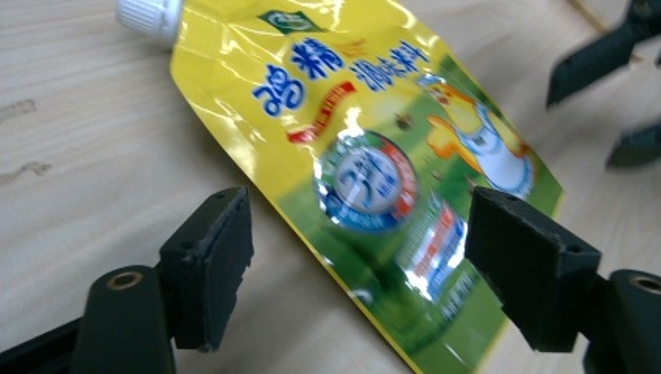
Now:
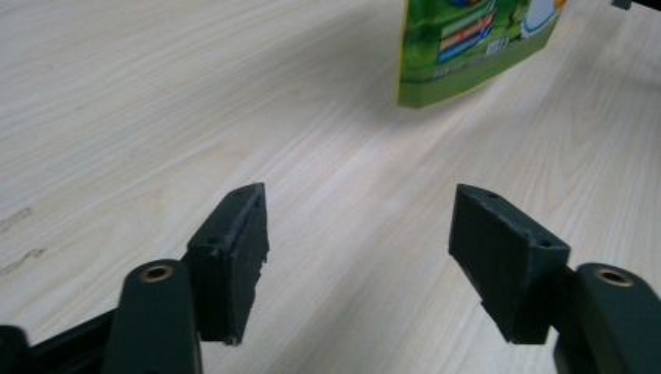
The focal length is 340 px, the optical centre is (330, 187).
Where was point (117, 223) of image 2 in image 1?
[151, 155]
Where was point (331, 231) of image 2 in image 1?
hidden
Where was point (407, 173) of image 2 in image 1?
hidden
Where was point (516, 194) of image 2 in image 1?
[594, 237]
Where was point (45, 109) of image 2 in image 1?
out of view
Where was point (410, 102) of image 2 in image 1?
hidden
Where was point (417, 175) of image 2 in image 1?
hidden
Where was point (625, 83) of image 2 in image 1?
out of view
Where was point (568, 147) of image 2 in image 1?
[648, 197]
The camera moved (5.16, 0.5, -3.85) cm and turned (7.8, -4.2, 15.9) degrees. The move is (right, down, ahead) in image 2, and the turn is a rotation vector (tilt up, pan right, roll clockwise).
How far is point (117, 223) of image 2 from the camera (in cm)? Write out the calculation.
In image 1: (151, 155)
Lens distortion: small
Corrected for the turn = (151, 155) rotated by (-7.8, 4.2, -15.9) degrees = (185, 247)
Shift in x = 185 − 117 = 68 px
Pixels from centre = 185 − 330 = -145 px
Depth = (focal length × move right − pixels from centre × move ahead) / shift = (340 × 5.16 − (-145) × (-3.85)) / 68 = (1754.4 − 558.25) / 68 = 1196.15 / 68 = 17.6 cm
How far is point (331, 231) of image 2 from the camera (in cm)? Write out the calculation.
In image 1: hidden, so can't triangulate
Depth ≈ 18.6 cm
